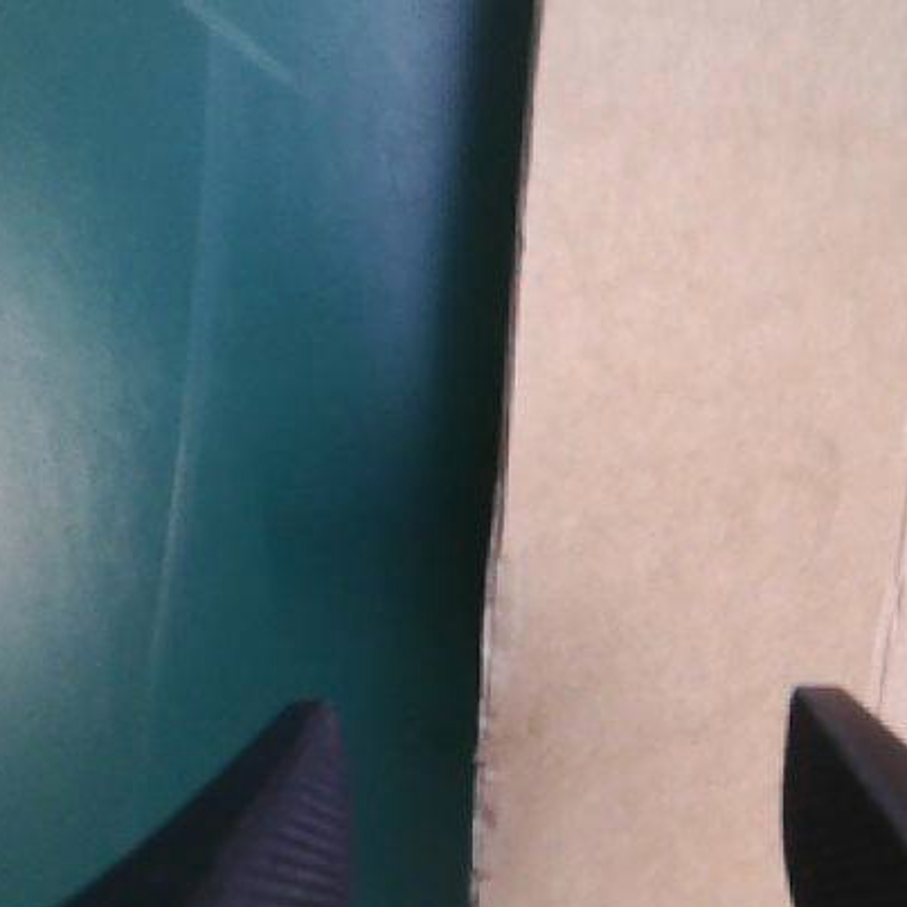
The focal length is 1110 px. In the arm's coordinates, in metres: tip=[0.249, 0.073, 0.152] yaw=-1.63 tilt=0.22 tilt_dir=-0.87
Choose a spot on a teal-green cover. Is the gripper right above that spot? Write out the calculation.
Teal-green cover: at (48, 406)
Spot straight below the gripper: (493, 570)
Gap right in the image ≈ -0.070 m
Gap up in the image ≈ 0.034 m
Image right, in the arm's axes = (cos(yaw), sin(yaw)) = (cos(-1.63), sin(-1.63)) = (-0.059, -0.998)
Image up, in the arm's axes = (-sin(yaw), cos(yaw)) = (0.998, -0.059)
Move = gap right × image right + gap up × image up = -0.070 × (-0.059, -0.998) + 0.034 × (0.998, -0.059) = (0.038, 0.068) m
New position = tip + move = (0.249, 0.073) + (0.038, 0.068) = (0.287, 0.141) m
Length of the move = √(0.038² + 0.068²) = 0.078 m
Lined up (within 0.02 m)? 0.078 ≥ 0.02, so no
